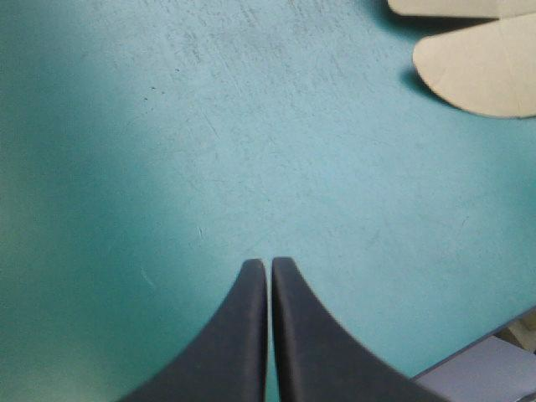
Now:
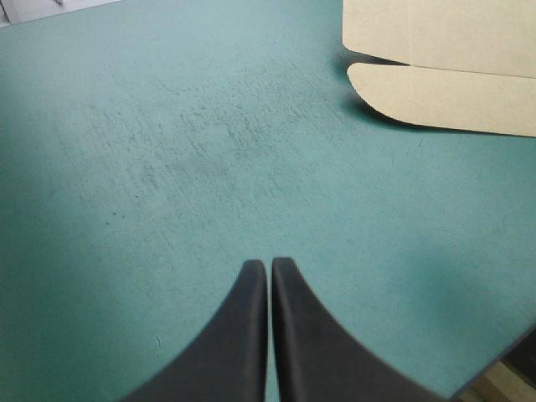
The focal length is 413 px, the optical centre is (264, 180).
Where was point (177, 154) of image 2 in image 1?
[225, 21]
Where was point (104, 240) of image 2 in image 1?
[142, 118]
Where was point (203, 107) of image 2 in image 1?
out of view
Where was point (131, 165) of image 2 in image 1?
[171, 30]
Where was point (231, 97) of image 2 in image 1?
out of view
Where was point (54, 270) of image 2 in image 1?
[89, 145]
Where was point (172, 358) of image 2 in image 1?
[214, 250]
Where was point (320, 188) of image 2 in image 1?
[391, 79]
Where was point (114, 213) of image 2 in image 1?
[152, 88]
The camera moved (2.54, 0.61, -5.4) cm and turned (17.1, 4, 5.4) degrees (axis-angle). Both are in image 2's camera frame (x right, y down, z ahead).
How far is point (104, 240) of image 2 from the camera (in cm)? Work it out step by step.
In image 1: (142, 118)
Lens distortion: small
Without the rotation = (142, 118) rotated by (-17.1, -4, -5.4) degrees = (110, 256)
Shift in y = 256 - 240 = 16 px
Pixels from centre = 256 - 180 = 76 px
Depth = (focal length * move down - pixels from centre * move ahead) / shift = (413 * 0.61 - 76 * (-5.4)) / 16 = (251.93 - (-410.4)) / 16 = 662.33 / 16 = 41.4 cm
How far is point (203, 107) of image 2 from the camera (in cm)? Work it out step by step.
In image 1: out of view, so can't triangulate
Estimated depth: about 55.6 cm
